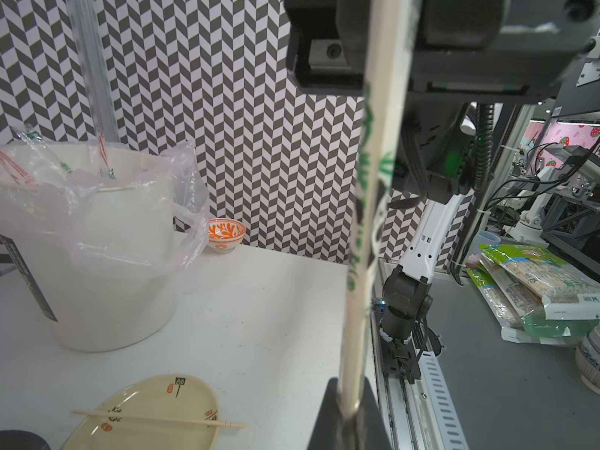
Looking at this photo, what's the depth of the plate at column 186, row 393? (Unit: m) Return JSON.
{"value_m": 0.357}
Determine the additional camera distance of the spot at pixel column 45, row 142 over the bag-lined white bucket at column 116, row 273. (Unit: m) Return JSON.
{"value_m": 0.085}
How far does the camera sit from the spot at pixel column 157, row 161? (Unit: m) Return JSON.
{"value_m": 0.444}
Give the depth of the spot at pixel column 229, row 433 relative to the camera. (Unit: m) Return JSON.
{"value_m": 0.326}
